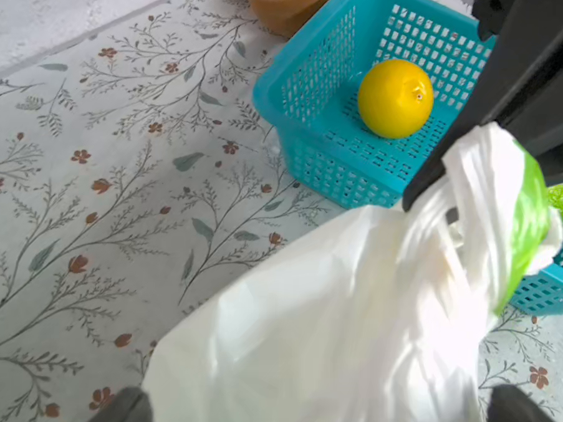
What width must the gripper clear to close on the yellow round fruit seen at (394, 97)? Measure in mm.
around 82 millimeters

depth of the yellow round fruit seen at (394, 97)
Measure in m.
around 0.440 meters

